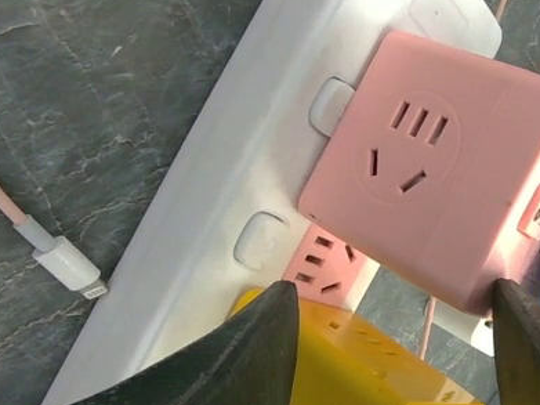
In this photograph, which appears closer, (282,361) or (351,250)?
(282,361)

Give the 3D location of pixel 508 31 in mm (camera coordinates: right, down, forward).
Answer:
(107, -78, 255)

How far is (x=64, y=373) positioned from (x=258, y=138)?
0.280ft

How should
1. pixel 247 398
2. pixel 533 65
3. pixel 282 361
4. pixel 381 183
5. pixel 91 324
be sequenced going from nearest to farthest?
pixel 247 398
pixel 282 361
pixel 381 183
pixel 91 324
pixel 533 65

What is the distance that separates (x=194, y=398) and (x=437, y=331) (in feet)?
0.866

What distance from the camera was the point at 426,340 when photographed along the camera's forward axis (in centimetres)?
31.2

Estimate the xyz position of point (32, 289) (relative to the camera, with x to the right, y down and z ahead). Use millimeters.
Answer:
(-59, 22, 169)

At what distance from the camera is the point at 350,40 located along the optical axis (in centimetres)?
16.0

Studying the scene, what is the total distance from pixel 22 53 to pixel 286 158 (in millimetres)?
64

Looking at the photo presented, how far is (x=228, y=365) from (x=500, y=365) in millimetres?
62

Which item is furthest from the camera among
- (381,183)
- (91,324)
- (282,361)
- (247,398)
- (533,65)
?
(533,65)

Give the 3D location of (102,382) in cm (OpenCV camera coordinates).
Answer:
(-4.2, 4.7, 16.6)

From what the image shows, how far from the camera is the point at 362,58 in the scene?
16.4cm

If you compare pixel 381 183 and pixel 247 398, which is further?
pixel 381 183

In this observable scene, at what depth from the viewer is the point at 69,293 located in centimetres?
17.6

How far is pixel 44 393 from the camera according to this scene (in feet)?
0.601

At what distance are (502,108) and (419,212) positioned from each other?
3.2cm

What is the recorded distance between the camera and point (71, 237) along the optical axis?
0.556ft

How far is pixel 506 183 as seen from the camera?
12.9cm

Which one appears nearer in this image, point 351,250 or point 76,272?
point 76,272

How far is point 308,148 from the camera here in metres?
0.165

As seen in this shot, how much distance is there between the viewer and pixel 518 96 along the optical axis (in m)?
0.131

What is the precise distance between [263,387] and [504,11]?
0.210 metres
